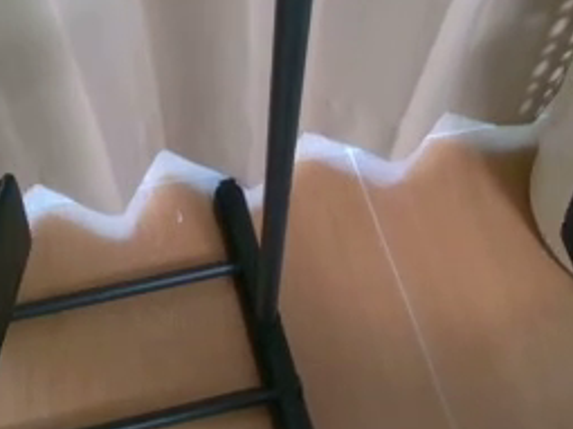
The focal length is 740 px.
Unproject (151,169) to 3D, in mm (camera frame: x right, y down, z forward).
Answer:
(-182, -61, 988)

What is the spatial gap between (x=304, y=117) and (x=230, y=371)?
0.352m

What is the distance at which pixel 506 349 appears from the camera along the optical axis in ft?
2.943

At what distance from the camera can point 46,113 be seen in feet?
2.534

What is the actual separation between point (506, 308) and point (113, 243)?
50.2 cm

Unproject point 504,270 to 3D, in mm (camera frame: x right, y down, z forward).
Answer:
(277, 71, 957)

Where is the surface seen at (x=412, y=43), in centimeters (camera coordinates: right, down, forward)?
(13.9, -19.0, 83.1)

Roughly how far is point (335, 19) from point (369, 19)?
4.0 cm

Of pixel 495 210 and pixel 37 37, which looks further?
pixel 495 210

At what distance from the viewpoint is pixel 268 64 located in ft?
2.574

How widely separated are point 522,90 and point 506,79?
0.098ft

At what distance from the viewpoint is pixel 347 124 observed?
0.973m

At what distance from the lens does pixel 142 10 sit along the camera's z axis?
76.4 cm

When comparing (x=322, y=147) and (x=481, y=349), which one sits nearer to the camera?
(x=481, y=349)

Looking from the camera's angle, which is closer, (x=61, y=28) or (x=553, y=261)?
(x=61, y=28)

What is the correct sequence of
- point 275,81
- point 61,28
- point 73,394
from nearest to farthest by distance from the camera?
point 275,81 → point 61,28 → point 73,394

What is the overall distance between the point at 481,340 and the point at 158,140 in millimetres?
471

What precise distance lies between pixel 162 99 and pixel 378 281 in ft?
1.148

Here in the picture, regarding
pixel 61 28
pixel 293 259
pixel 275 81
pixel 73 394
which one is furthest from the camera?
pixel 293 259

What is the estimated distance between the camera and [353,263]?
3.115 ft

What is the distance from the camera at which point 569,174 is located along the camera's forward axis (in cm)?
86.7

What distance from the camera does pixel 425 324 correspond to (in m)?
0.907

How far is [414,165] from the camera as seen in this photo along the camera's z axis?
104.1cm
